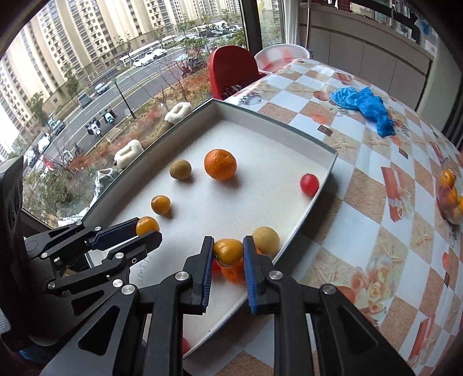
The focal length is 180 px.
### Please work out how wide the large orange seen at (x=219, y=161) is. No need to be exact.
The large orange seen at (x=219, y=161) measures 0.04 m across.

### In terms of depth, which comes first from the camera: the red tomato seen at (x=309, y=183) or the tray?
Of the red tomato seen at (x=309, y=183) and the tray, the lower depth value goes to the red tomato.

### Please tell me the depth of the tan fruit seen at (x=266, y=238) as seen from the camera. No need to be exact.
The tan fruit seen at (x=266, y=238) sits 0.15 m from the camera.

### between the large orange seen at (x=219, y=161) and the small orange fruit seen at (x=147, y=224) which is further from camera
From the camera's viewpoint, the farther of the large orange seen at (x=219, y=161) and the small orange fruit seen at (x=147, y=224) is the large orange.

